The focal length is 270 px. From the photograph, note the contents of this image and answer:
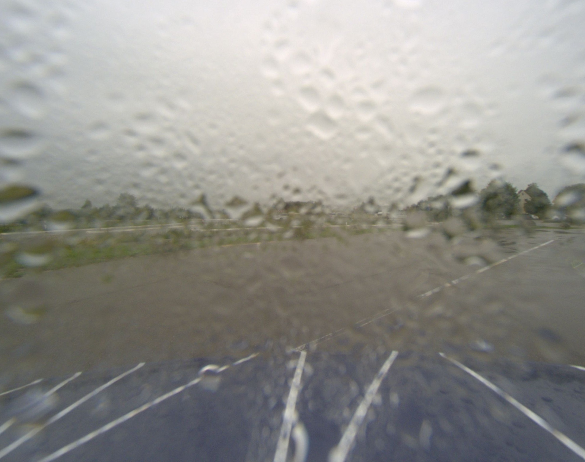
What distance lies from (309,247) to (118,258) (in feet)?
22.7

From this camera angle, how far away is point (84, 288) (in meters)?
5.85

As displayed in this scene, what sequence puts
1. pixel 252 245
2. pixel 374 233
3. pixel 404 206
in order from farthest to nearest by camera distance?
pixel 404 206
pixel 374 233
pixel 252 245

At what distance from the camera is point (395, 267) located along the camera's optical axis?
781cm

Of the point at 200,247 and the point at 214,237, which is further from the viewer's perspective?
the point at 214,237

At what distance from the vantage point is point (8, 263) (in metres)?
7.95

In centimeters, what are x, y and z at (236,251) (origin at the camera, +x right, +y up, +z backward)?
(-216, -77, -1081)

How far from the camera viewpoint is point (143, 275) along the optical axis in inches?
275

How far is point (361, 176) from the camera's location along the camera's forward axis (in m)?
31.5

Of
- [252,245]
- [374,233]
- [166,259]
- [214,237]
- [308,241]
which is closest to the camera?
[166,259]

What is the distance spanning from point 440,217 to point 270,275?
63134mm

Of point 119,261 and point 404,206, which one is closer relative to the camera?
point 119,261

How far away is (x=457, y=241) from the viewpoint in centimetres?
1367

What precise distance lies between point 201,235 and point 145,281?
62.5 ft

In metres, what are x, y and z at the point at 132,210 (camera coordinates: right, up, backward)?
(-27.52, 3.55, -48.12)

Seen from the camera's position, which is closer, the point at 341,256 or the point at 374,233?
the point at 341,256

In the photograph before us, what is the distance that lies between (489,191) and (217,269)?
33298 millimetres

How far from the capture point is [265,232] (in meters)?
28.9

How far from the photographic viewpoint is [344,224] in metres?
42.2

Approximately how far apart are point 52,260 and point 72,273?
1.83 m

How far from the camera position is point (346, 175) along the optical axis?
104 feet

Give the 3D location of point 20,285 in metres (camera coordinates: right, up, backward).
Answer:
(-5.87, -1.16, -6.22)

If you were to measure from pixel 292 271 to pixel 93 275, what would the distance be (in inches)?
197
